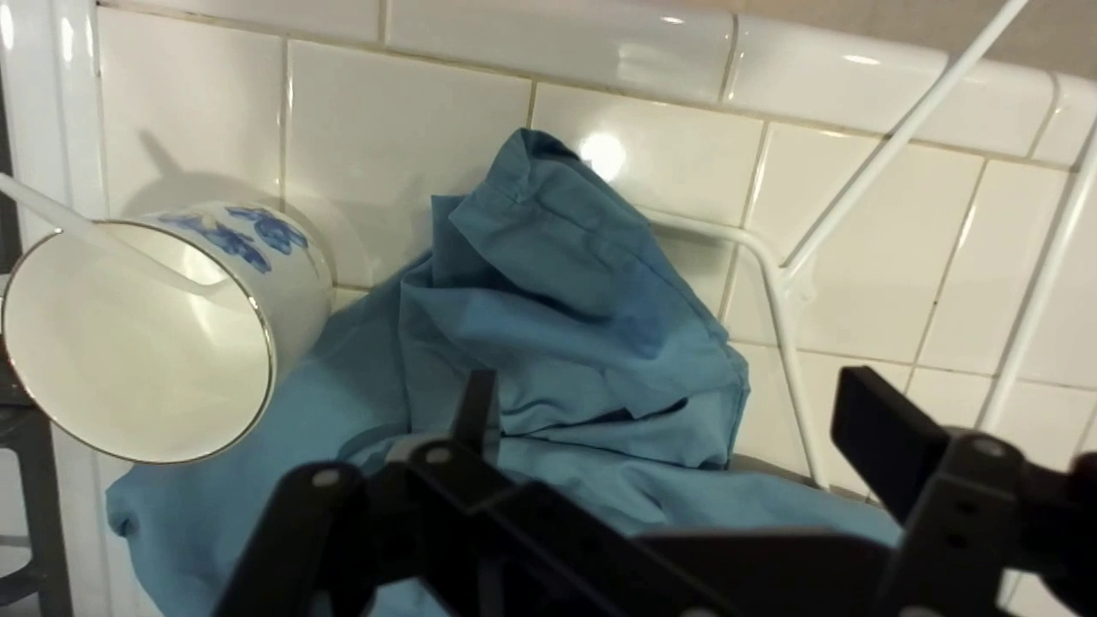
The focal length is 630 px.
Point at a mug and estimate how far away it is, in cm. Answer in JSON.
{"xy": [150, 362], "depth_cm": 22.2}
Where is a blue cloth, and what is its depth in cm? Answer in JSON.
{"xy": [546, 298], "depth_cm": 29.7}
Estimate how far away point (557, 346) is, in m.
0.274
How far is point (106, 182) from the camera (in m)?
0.298
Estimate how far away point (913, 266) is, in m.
0.323
